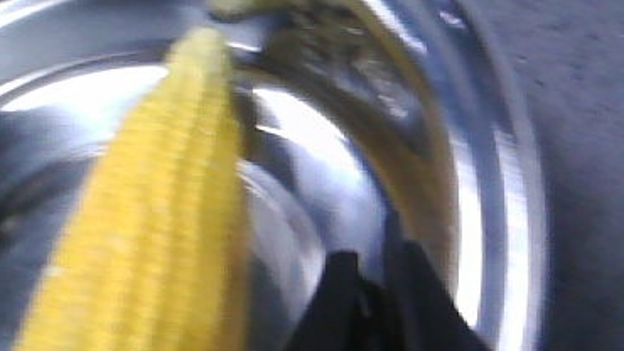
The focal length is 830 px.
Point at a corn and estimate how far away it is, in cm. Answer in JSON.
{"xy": [129, 345], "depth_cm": 20.2}
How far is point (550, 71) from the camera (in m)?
0.34
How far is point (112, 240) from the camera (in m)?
0.21
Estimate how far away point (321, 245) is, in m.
0.26
